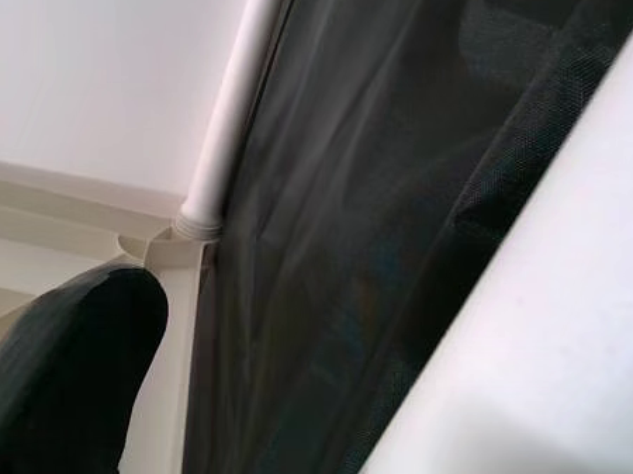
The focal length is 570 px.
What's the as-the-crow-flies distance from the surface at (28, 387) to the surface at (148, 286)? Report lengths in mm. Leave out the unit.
31

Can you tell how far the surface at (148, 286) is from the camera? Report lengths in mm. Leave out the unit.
91

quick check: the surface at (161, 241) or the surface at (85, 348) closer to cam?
surface at (85, 348)

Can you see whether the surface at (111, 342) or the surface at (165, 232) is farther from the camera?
surface at (165, 232)

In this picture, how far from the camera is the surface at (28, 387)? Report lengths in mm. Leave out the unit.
62

